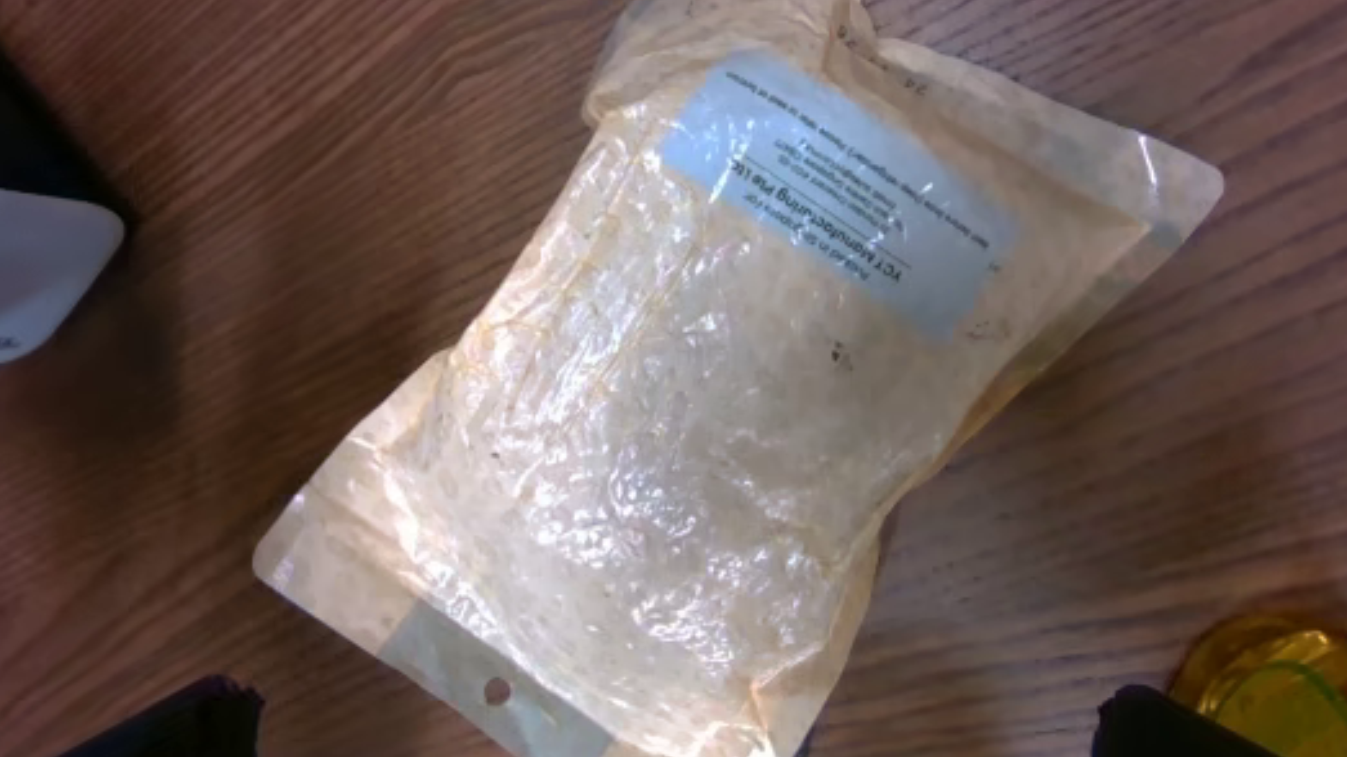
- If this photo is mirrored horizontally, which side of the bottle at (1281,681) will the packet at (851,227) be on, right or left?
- right
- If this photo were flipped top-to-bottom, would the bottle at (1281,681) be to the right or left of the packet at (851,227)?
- right
